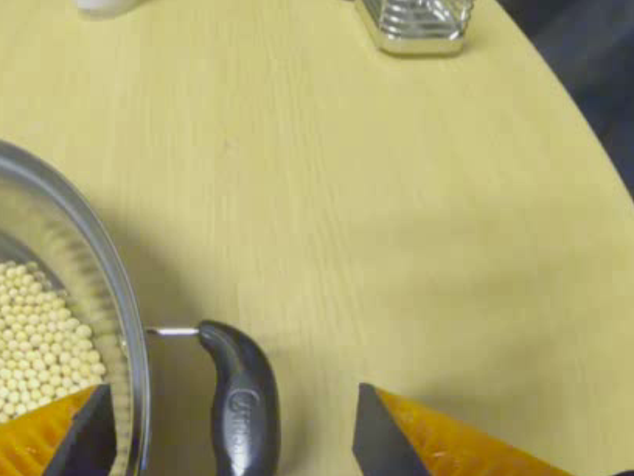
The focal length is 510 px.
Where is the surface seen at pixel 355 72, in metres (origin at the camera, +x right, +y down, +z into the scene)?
(0.025, -0.111, 0.284)

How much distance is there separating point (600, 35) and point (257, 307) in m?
0.585

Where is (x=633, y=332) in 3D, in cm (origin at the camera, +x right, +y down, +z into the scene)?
(15.0, 5.3, 19.8)

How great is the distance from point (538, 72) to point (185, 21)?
0.248m

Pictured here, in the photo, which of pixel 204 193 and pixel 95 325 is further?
pixel 204 193

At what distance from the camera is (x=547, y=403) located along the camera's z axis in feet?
0.592

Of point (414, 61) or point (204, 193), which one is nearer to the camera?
point (204, 193)

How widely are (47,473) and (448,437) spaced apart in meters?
0.097

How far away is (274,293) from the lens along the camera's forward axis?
203mm

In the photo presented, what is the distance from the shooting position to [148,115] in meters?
0.256

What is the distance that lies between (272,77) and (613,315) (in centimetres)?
23.4

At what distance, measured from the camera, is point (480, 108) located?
273mm

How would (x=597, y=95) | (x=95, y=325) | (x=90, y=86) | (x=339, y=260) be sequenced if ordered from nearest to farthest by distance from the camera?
(x=95, y=325) → (x=339, y=260) → (x=90, y=86) → (x=597, y=95)

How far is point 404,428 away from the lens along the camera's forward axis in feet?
0.401

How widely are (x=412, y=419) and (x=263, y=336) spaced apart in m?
0.081

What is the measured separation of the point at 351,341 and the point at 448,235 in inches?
2.84

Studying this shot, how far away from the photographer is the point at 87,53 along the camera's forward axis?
288 millimetres

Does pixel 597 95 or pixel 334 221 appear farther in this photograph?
pixel 597 95

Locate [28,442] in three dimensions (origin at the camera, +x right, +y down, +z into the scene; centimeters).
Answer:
(-6.8, 6.0, 10.0)

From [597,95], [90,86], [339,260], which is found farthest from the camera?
[597,95]

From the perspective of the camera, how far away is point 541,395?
7.18 inches

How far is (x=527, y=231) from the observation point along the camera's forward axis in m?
0.227

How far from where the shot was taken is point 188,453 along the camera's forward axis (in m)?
0.164
